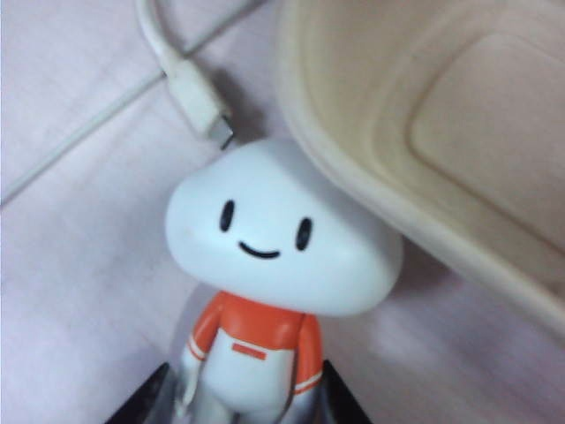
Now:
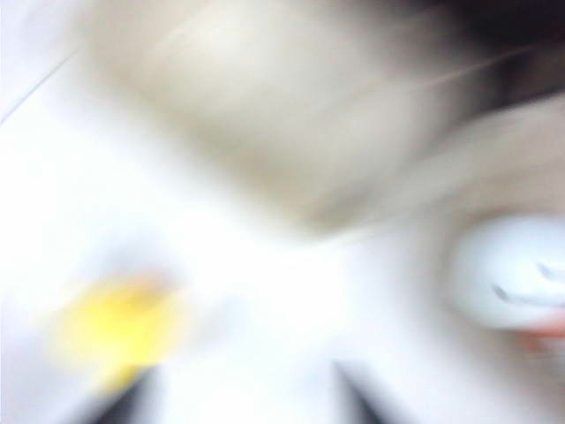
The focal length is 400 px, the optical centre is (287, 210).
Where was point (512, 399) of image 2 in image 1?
out of view
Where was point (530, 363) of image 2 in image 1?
out of view
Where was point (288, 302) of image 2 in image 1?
out of view
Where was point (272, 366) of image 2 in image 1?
out of view
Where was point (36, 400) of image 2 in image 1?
out of view
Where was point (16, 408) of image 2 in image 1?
out of view
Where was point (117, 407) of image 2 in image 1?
on the gripper
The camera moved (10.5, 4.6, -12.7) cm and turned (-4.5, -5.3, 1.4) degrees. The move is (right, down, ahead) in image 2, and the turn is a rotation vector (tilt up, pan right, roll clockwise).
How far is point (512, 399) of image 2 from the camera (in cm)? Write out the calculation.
In image 1: out of view, so can't triangulate
Depth by eye ~ 17.6 cm
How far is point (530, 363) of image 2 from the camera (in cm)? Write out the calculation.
In image 1: out of view, so can't triangulate
Depth by eye ~ 17.7 cm
